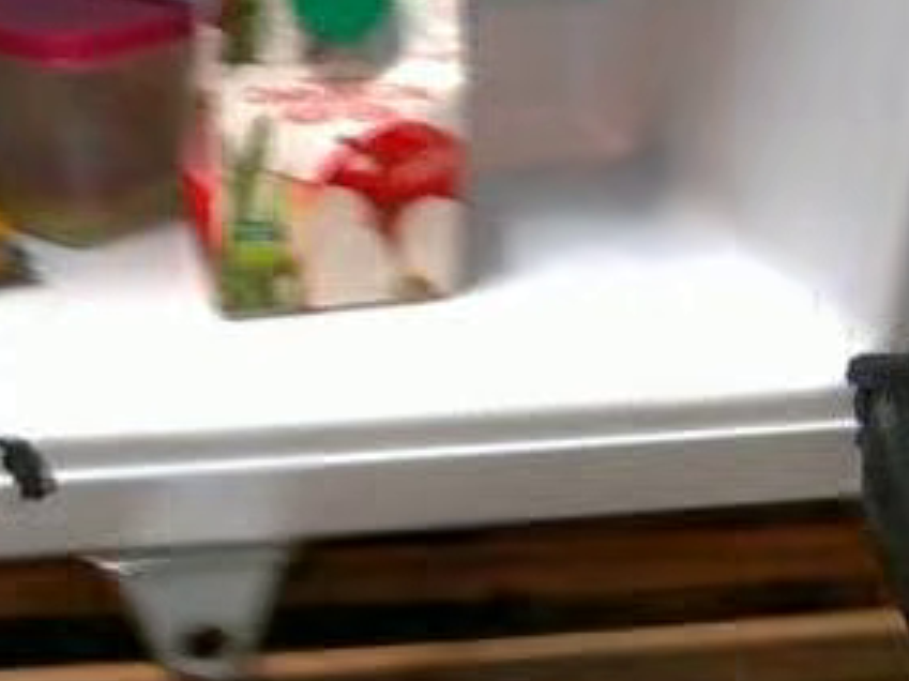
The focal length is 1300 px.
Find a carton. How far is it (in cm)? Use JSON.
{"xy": [332, 85], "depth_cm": 34.3}
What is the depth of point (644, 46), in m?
0.472
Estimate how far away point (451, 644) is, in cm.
30.5
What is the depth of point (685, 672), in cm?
30.4
